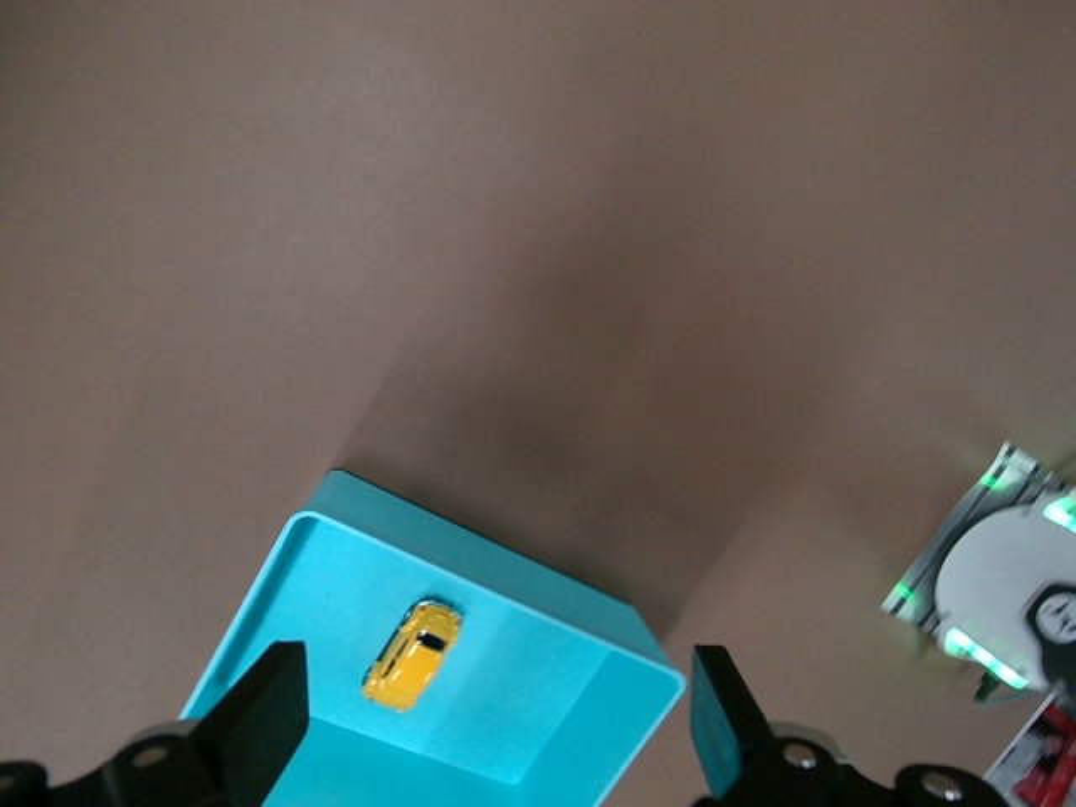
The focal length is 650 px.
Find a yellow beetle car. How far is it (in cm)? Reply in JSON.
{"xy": [406, 668], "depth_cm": 53.3}
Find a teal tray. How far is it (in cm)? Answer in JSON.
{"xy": [555, 685], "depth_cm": 60.6}
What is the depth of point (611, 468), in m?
0.550
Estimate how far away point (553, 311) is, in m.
0.504
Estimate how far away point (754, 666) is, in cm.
63.8
